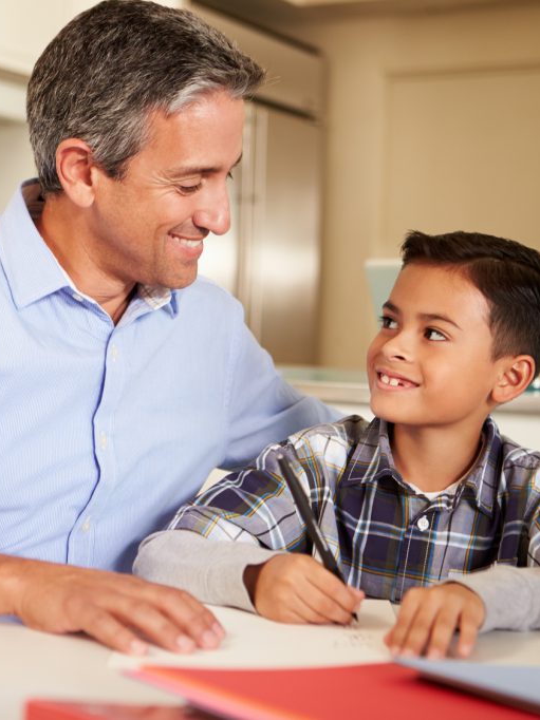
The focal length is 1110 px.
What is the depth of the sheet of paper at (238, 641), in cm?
84.3
